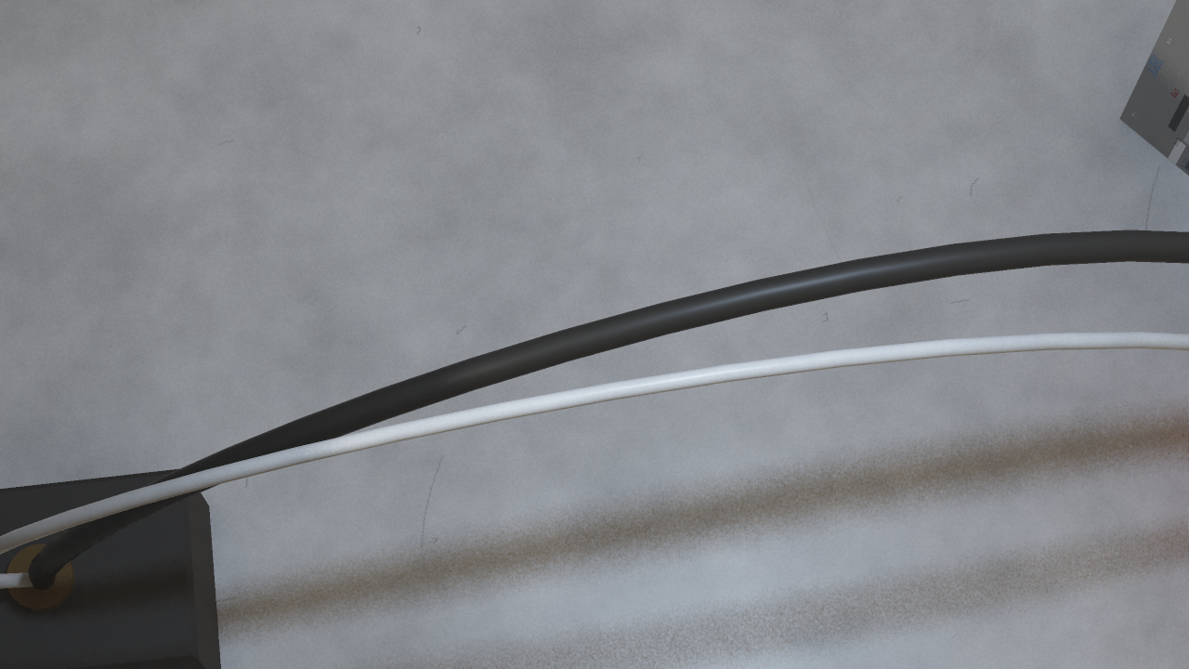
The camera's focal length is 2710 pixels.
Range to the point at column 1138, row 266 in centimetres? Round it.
106 centimeters
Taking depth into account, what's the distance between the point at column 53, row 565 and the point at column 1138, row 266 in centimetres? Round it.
43 centimeters
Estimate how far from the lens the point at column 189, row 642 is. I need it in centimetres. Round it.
96 centimeters
